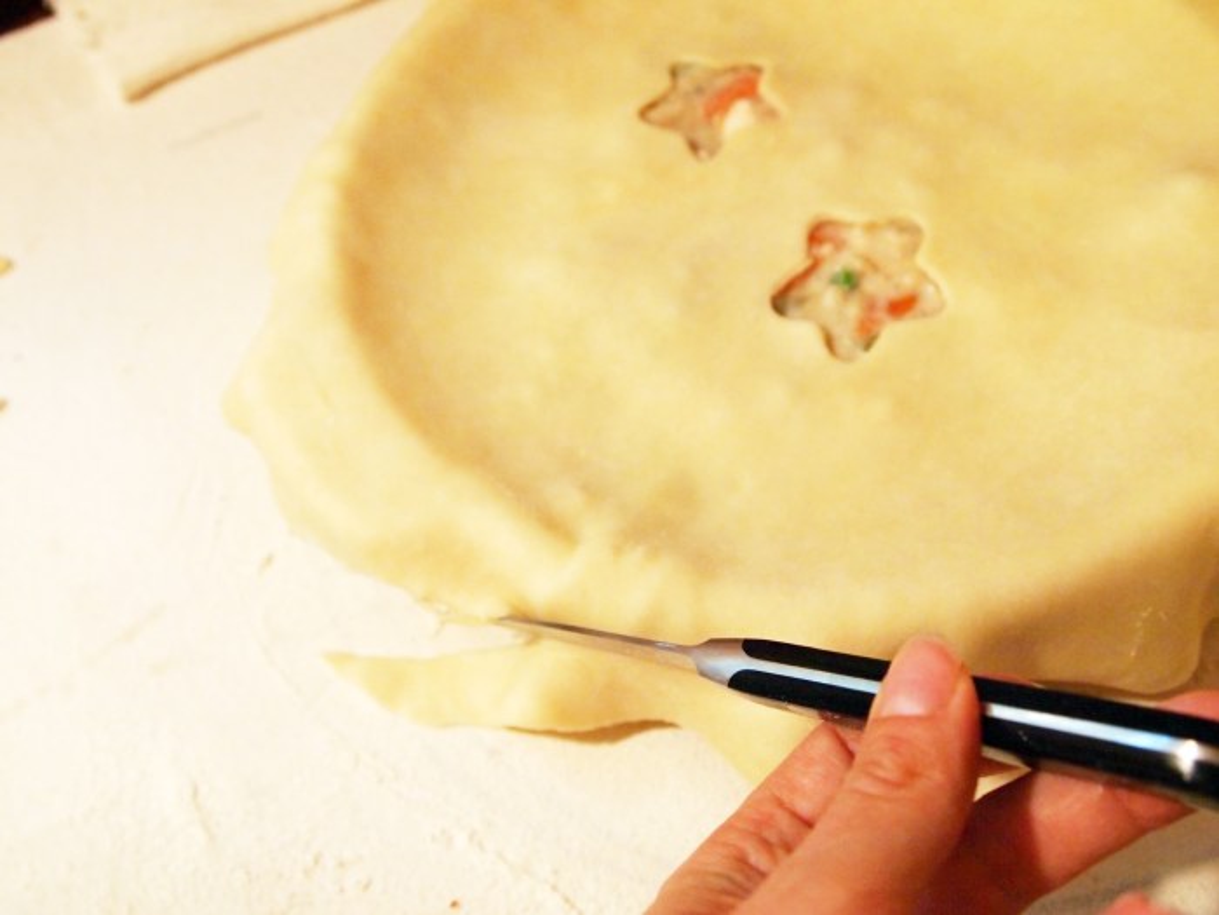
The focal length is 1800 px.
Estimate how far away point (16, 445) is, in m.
0.379
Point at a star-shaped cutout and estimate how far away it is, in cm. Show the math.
Location: (859, 283)
Opposite edges: (779, 312), (916, 264)
Size in the image = sqrt((916 - 779)^2 + (312 - 264)^2) = 145 px
Actual size ≈ 2.8 cm
Depth = focal length * actual size / size in the image = 1800 * 2.8 / 145 = 34.8 cm
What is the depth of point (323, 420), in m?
0.328
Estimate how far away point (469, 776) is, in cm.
32.7
